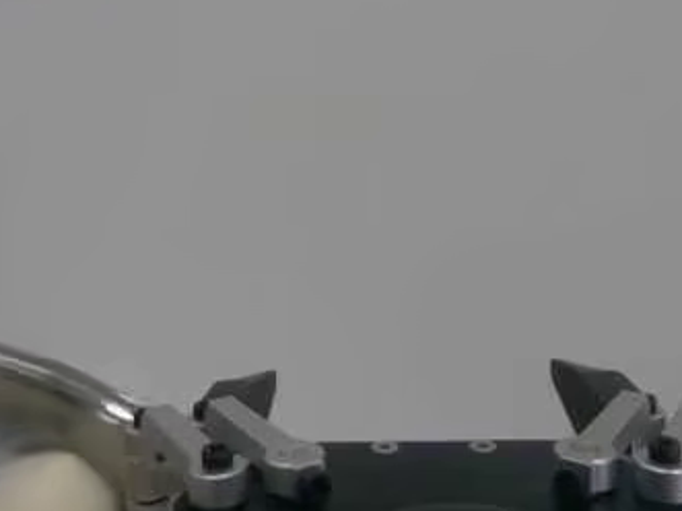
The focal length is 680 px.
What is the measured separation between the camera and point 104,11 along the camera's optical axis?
78.8 centimetres

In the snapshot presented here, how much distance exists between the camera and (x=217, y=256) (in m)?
0.658

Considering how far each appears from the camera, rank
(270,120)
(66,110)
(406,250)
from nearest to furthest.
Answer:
1. (406,250)
2. (270,120)
3. (66,110)

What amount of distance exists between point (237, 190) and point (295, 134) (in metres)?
0.079

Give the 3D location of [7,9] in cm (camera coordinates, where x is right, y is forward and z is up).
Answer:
(-42.6, 87.8, 31.5)

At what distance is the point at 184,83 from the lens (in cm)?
71.0

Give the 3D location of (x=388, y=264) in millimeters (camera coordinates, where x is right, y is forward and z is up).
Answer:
(41, 577, -7)

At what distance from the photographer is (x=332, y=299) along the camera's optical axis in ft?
1.939

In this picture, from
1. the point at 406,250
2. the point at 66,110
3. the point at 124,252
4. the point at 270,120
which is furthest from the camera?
the point at 66,110

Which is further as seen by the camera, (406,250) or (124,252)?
(124,252)

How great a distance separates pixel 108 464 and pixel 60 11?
62.3 cm

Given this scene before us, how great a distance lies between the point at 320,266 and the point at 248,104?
184 millimetres

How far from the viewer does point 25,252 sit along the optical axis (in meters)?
0.798

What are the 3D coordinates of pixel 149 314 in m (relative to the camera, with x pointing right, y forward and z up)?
(-0.189, 0.692, -0.057)

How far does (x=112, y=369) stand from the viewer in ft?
2.313

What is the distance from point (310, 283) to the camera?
1.980ft

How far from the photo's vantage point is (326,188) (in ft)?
1.990

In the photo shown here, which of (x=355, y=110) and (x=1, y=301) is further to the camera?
(x=1, y=301)

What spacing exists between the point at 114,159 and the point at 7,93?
22.3 cm

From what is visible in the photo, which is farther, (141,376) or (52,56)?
(52,56)

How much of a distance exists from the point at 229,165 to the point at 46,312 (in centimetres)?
27.9

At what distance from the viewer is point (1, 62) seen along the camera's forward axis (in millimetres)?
871

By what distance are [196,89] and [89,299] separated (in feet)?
0.814
